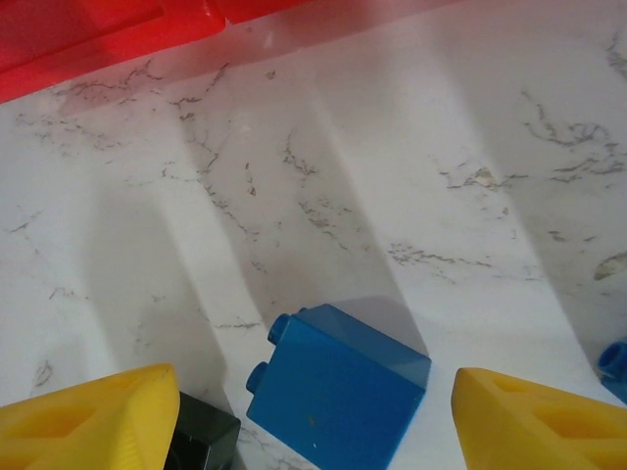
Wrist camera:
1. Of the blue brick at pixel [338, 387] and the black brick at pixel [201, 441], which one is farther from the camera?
The black brick
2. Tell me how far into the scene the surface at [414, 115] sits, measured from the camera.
5.0 inches
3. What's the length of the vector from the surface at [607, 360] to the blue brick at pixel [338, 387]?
2.8 inches
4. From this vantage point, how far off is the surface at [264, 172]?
5.6 inches
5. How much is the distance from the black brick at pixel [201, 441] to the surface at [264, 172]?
3.6 inches
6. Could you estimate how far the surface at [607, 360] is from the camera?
4.0 inches
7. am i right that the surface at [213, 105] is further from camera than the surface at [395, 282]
Yes
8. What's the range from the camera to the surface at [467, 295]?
4.6 inches
